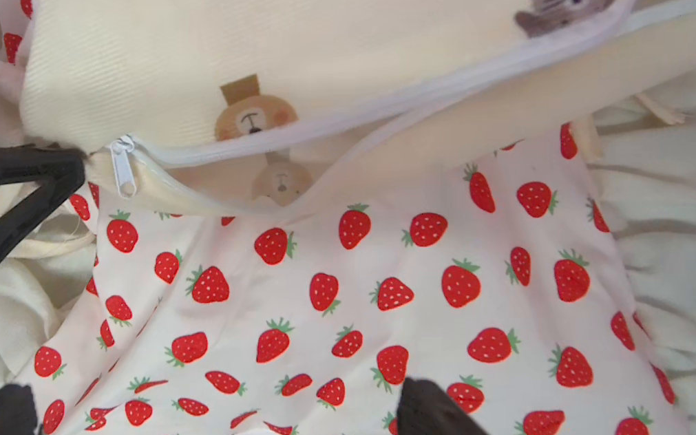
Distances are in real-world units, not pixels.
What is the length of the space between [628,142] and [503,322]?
14.4 cm

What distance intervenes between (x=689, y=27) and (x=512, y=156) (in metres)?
0.091

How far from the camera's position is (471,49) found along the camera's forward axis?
0.492 feet

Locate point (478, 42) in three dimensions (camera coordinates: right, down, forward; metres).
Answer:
(0.037, -0.050, 0.150)

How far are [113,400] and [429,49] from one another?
0.721 ft

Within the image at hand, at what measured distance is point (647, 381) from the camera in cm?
28.5

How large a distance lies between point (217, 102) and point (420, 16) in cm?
6.6

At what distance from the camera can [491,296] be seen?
23.6 centimetres

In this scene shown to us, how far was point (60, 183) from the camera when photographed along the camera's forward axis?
0.495 ft

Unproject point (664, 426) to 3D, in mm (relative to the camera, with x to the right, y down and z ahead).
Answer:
(146, 91, 294)

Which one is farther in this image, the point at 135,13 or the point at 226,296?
the point at 226,296

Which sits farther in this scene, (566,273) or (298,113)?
(566,273)

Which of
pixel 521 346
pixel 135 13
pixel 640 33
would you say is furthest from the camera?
pixel 521 346

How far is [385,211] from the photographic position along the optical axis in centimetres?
22.1

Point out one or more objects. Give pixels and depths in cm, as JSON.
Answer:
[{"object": "zipper", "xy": [491, 67], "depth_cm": 14.6}]

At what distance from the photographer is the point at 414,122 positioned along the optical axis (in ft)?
0.547

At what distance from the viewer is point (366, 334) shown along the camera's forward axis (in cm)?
23.9

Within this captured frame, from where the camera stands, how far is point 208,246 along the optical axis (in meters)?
0.208
